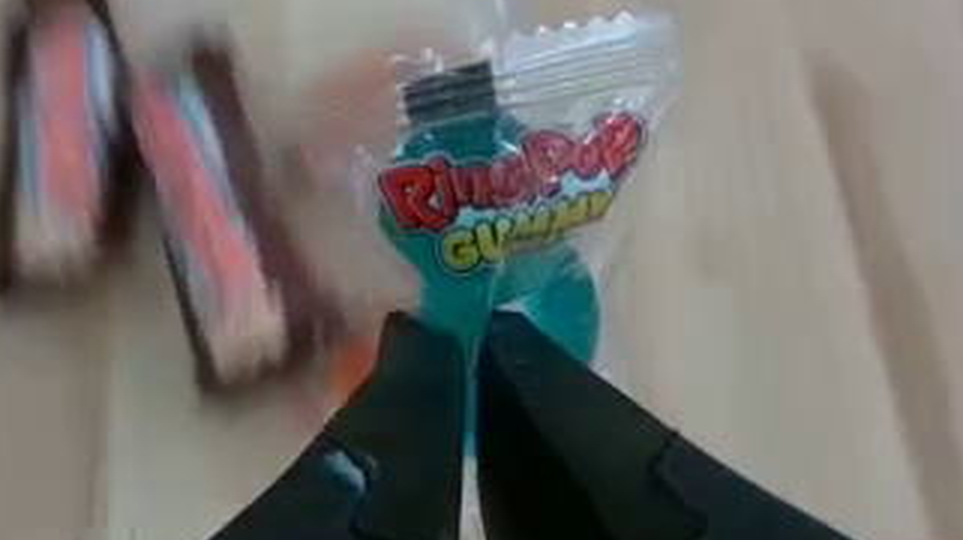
Prompt: What is the depth value of the PayDay bar at (247,289), in cm? Digits only.
Response: 21.1

Prompt: Can you tell whether the PayDay bar at (247,289) is broader than 1 centimeter?
Response: Yes

